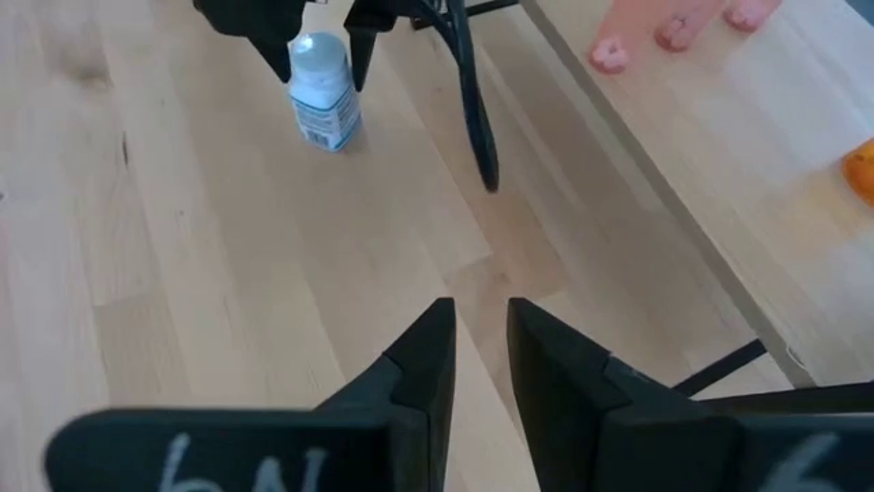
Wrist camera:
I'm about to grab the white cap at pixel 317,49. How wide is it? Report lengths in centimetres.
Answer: 3.7 centimetres
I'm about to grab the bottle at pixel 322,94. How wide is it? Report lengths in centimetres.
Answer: 4.7 centimetres
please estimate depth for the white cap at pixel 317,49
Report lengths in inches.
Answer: 12.0 inches
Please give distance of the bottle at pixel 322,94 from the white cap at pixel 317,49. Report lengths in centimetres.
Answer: 3.0 centimetres
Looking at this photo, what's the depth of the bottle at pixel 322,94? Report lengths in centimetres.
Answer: 31.7 centimetres
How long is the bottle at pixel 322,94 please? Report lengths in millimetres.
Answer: 92 millimetres
